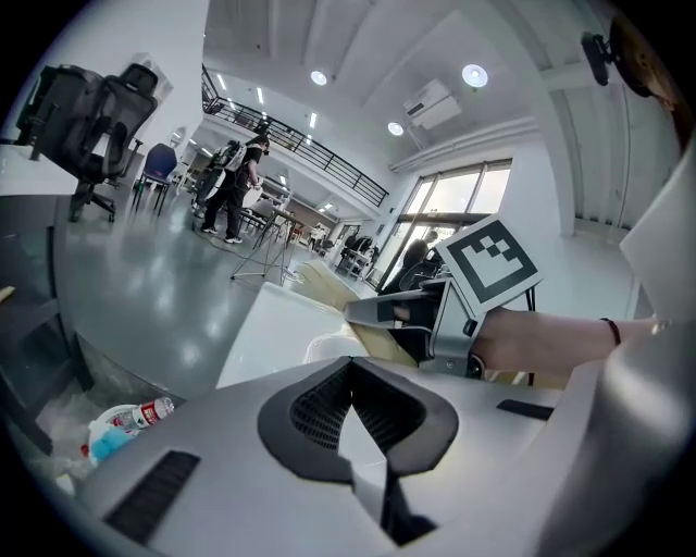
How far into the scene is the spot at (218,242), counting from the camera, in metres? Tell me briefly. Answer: Roughly 1.70m from the viewpoint.
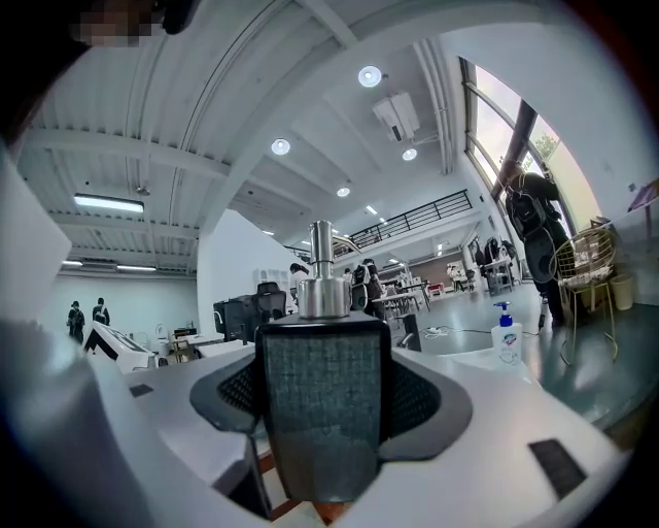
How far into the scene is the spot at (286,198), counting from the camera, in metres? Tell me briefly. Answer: Roughly 6.70m from the viewpoint.
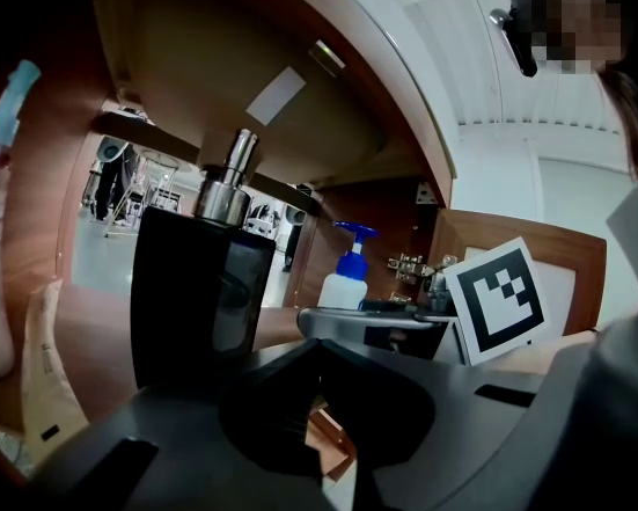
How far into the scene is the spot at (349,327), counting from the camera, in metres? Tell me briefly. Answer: Roughly 0.12m from the viewpoint.
